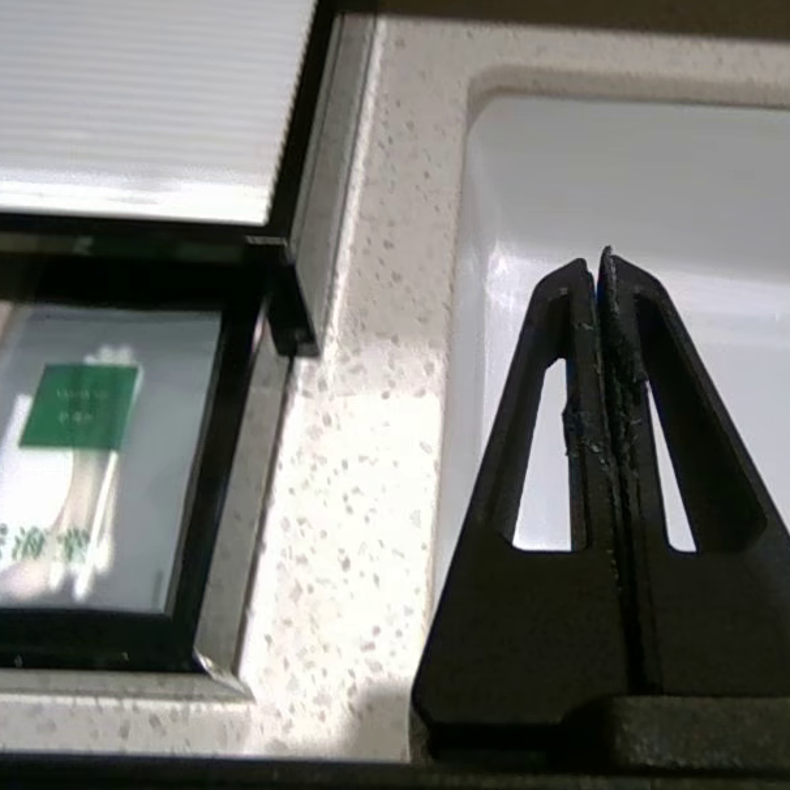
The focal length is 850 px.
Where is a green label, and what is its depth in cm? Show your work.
Location: (82, 400)
Opposite edges: (33, 404), (131, 408)
Apparent size = sqrt((131 - 33)**2 + (408 - 404)**2) = 98 px
Physical size ~ 2.9 cm
Depth = focal length * physical size / apparent size = 850 * 2.9 / 98 = 25.2 cm
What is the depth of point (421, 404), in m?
0.30
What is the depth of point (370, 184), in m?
0.34
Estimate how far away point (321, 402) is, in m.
0.30
